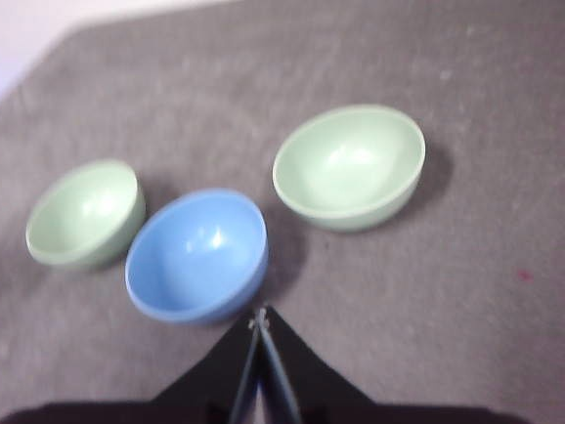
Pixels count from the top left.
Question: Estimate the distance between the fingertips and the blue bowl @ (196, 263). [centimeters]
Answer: 31.9cm away.

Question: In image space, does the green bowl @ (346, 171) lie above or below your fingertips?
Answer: In the photo, the green bowl @ (346, 171) is above the fingertips.

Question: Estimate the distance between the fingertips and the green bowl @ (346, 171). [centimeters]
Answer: 34.6cm away.

